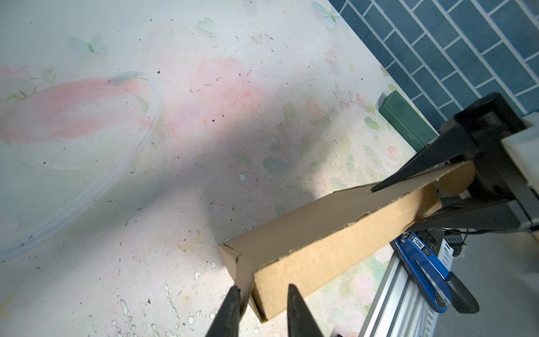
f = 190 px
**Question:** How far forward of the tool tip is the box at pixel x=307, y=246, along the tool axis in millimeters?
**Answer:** About 37 millimetres.

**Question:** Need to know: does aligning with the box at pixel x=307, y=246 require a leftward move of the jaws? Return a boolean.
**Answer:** False

